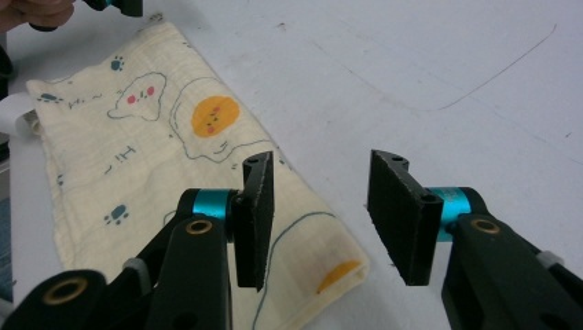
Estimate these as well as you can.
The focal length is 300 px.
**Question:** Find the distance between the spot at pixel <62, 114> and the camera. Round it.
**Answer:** Around 26 centimeters.

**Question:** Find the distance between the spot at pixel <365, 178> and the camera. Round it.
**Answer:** Around 17 centimeters.

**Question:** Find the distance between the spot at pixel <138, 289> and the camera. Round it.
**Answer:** Around 6 centimeters.

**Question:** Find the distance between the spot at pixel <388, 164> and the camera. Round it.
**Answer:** Around 9 centimeters.

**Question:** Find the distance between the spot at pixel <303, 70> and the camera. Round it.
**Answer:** Around 23 centimeters.

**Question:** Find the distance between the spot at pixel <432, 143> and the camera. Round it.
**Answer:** Around 18 centimeters.

